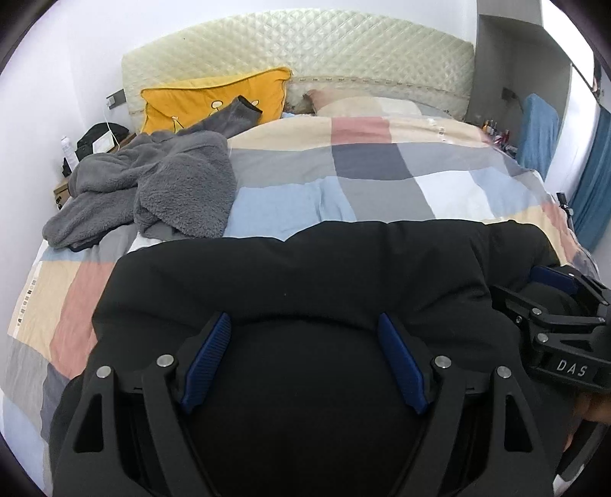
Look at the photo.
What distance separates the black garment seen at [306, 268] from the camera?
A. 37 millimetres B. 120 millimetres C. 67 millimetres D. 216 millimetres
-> B
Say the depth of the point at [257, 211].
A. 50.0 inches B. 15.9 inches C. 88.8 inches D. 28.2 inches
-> B
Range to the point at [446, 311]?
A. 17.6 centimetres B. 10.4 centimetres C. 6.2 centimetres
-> B
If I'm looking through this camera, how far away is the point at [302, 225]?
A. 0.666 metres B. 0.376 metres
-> B
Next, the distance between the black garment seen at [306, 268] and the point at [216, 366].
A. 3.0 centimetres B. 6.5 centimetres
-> B
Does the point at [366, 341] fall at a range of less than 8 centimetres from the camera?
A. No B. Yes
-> A
